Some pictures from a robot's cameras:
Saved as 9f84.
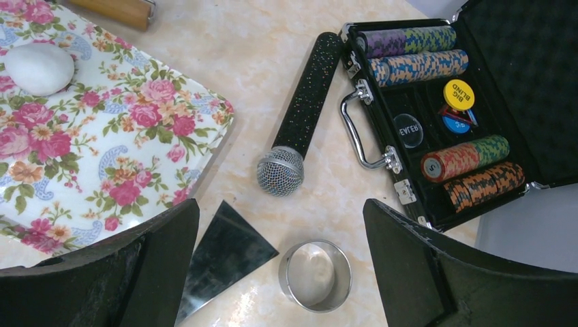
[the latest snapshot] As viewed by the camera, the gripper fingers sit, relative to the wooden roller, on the right.
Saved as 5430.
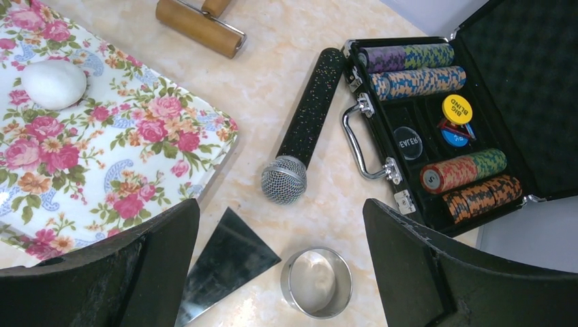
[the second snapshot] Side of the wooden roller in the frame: left.
